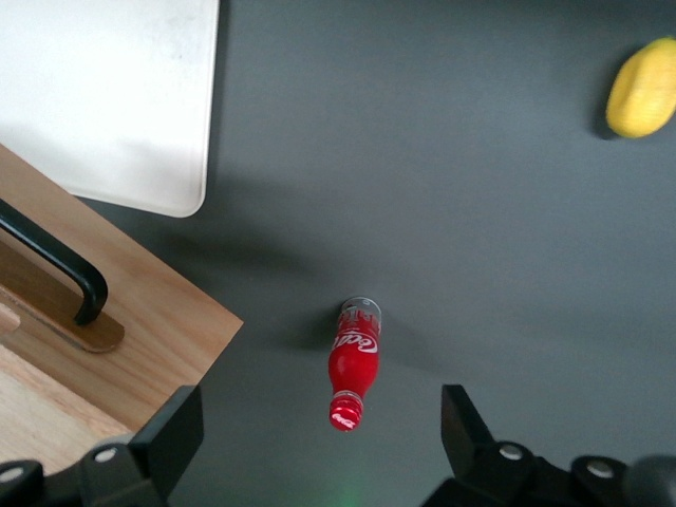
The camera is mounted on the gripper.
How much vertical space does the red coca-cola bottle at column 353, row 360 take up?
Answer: Its top is 0.189 meters up.
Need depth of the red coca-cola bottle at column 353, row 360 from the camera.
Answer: 0.398 meters.
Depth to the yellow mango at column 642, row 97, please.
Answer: Roughly 0.365 meters.
